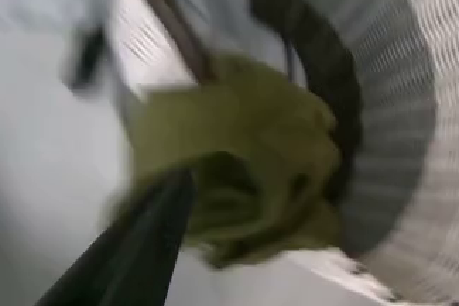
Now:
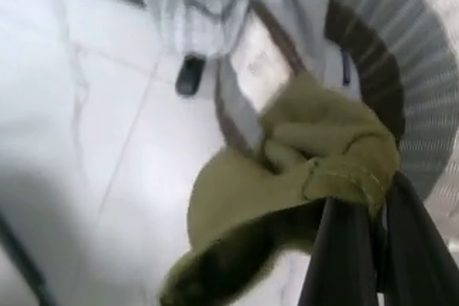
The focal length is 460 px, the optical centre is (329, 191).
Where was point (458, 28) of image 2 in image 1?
[432, 10]
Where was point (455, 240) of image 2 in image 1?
[441, 304]
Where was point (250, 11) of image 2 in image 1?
out of view
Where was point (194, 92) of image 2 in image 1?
[88, 89]
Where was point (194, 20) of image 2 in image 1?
out of view
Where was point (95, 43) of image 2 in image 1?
out of view
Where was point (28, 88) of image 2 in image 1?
out of view
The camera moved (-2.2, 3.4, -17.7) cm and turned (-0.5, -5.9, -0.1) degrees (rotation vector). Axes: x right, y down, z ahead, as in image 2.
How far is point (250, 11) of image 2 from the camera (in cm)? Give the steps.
Match in image 1: out of view, so can't triangulate
Depth by eye ~ 44.0 cm
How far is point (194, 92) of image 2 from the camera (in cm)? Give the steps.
Match in image 1: (88, 89)
Lens distortion: small
Corrected for the turn = (88, 89) rotated by (0.5, 5.9, 0.1) degrees = (145, 89)
Shift in x = 145 - 194 = -49 px
Pixels from centre = 145 - 329 = -184 px
Depth = (focal length * move right - pixels from centre * move ahead) / shift = (460 * (-2.2) - (-184) * (-17.7)) / (-49) = (-1012 - 3256.8) / (-49) = -4268.8 / (-49) = 87.1 cm
